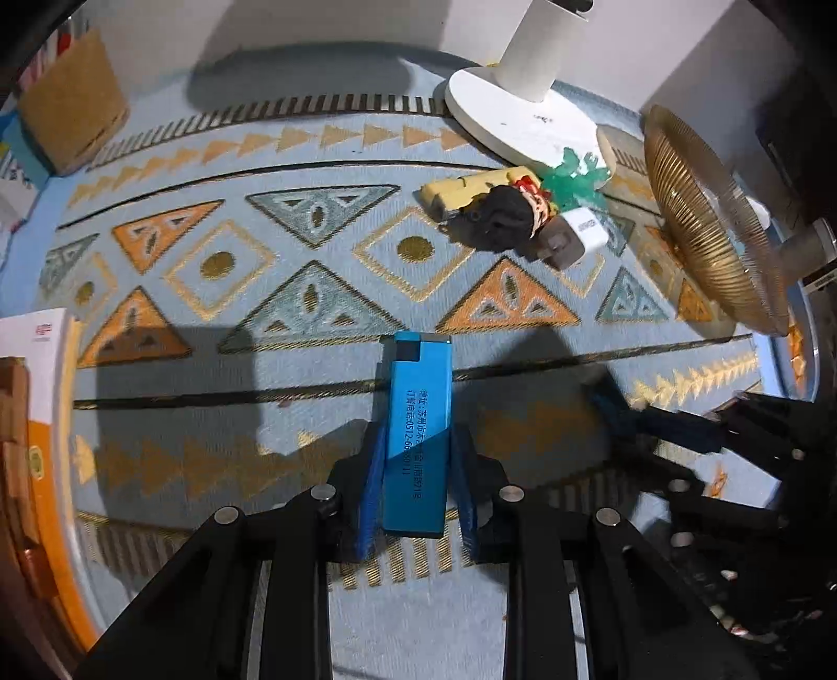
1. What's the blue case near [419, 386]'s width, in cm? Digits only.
2.2
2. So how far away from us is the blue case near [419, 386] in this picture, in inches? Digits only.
4.7
